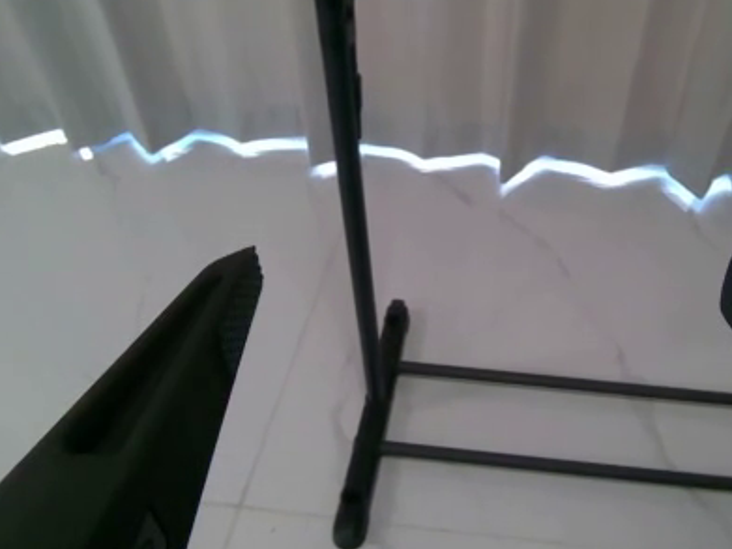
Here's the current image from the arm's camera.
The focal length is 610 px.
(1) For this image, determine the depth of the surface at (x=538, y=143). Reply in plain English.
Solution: Measured from the camera, the surface at (x=538, y=143) is 4.2ft away.
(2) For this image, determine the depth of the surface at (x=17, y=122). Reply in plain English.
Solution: Measured from the camera, the surface at (x=17, y=122) is 4.8ft away.
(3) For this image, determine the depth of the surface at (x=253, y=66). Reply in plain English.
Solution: Measured from the camera, the surface at (x=253, y=66) is 4.3ft away.
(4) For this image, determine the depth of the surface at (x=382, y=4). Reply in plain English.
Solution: Measured from the camera, the surface at (x=382, y=4) is 3.8ft away.
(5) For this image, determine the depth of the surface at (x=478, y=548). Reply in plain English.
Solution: Measured from the camera, the surface at (x=478, y=548) is 2.5ft away.
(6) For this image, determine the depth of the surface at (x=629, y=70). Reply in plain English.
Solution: Measured from the camera, the surface at (x=629, y=70) is 3.6ft away.
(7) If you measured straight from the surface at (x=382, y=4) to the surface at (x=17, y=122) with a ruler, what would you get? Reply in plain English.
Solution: The surface at (x=382, y=4) and the surface at (x=17, y=122) sit about 2.9ft from each other.
